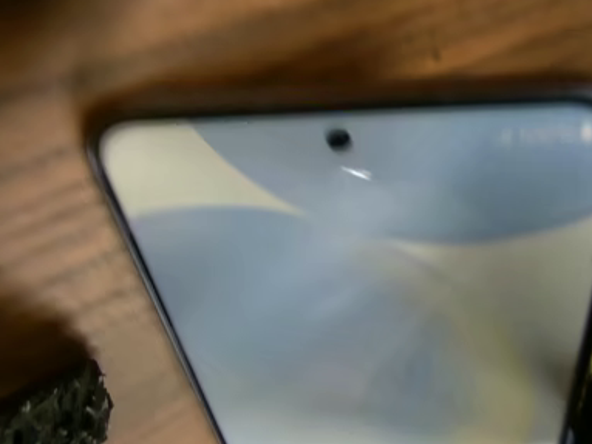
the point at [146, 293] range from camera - 10.0cm
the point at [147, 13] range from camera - 7.5cm
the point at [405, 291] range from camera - 7.8cm
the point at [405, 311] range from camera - 8.0cm
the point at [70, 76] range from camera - 7.5cm
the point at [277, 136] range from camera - 7.1cm
